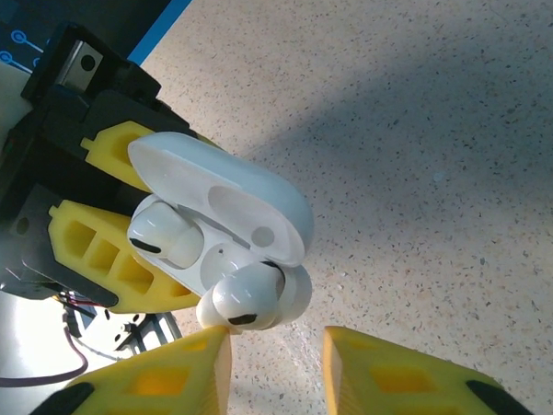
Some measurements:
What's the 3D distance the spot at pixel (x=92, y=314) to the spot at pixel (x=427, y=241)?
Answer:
~40.6 centimetres
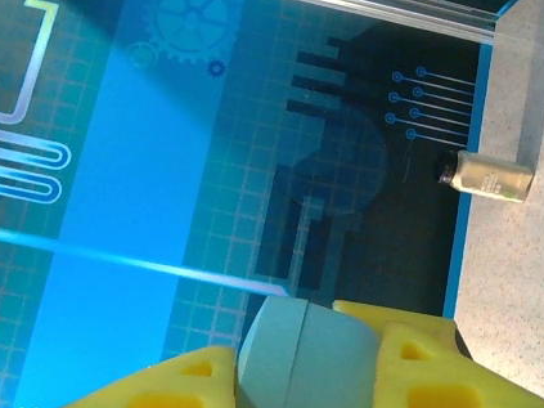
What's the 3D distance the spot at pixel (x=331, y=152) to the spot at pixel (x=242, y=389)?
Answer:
~75.0 centimetres
